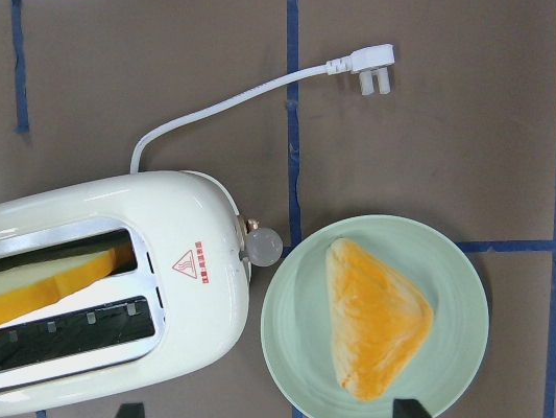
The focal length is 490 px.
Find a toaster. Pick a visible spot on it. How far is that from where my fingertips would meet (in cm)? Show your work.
Where the fingertips would meet: pixel (266, 417), depth ~ 16.0 cm
Toaster: pixel (167, 315), depth ~ 29.2 cm
Forward = object depth - fingertip depth = 29.2 - 16.0 = 13.2 cm
Right of the fingertips ~ -5.0 cm
Down from the fingertips ~ -1.4 cm
Straight-line distance = sqrt(forward**2 + right**2 + down**2) = sqrt(13.2**2 + (-5.0)**2 + (-1.4)**2) = 14.2 cm
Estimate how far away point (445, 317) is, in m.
0.437
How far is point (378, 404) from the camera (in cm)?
44.5
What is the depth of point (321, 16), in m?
0.420
